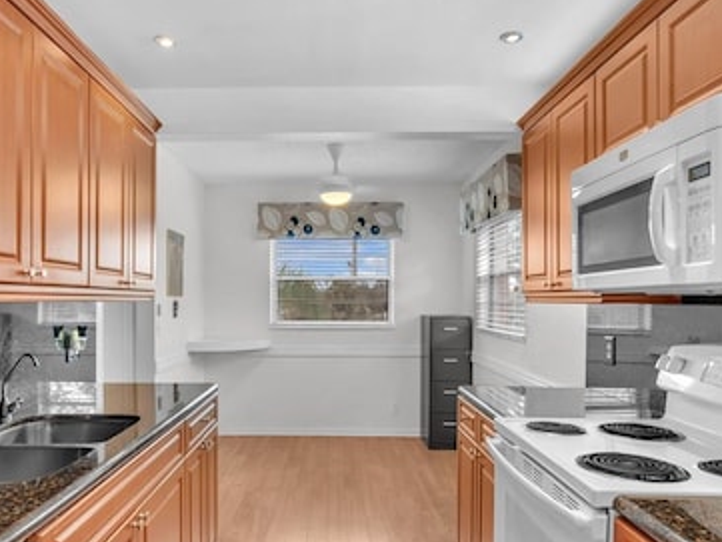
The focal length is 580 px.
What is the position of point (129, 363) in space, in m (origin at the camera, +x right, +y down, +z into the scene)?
(-1.63, 0.65, 3.92)

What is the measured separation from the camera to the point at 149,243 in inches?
113

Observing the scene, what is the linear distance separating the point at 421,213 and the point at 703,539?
16.5ft

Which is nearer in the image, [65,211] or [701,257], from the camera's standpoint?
[701,257]

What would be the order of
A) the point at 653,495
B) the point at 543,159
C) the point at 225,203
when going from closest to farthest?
the point at 653,495
the point at 543,159
the point at 225,203

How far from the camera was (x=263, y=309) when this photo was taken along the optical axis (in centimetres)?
593

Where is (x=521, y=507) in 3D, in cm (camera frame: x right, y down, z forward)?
(50, 75, 183)

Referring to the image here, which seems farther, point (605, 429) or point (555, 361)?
point (555, 361)

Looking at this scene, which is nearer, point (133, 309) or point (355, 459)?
point (133, 309)

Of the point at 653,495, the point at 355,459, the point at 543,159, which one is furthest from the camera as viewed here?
the point at 355,459

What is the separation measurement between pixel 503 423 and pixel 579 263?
25.9 inches

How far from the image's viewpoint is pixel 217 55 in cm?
282

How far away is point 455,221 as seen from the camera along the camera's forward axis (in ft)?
19.9

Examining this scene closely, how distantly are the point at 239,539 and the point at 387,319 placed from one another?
3.13 meters

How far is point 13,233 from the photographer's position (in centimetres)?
158

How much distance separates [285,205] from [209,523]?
3.79 meters

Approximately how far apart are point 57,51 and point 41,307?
1218 mm

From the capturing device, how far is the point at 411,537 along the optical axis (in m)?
3.35

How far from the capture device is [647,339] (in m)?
2.61

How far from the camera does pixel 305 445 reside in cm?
542

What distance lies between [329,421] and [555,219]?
3.88 meters

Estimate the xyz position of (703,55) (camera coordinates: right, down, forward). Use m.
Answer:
(0.91, -0.57, 1.70)

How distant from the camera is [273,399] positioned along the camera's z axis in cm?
584
